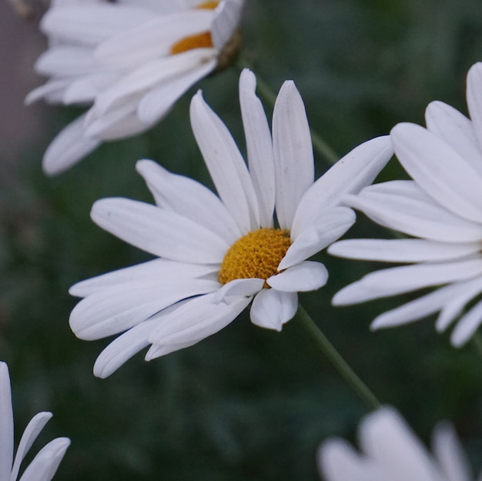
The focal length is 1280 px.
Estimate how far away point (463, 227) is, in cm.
17.5
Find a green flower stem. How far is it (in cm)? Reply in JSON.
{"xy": [337, 360], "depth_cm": 17.5}
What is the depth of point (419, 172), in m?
0.174
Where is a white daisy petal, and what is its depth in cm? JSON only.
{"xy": [258, 147], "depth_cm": 19.0}
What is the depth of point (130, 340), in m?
0.179
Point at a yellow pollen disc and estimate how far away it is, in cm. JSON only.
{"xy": [255, 255], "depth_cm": 18.8}
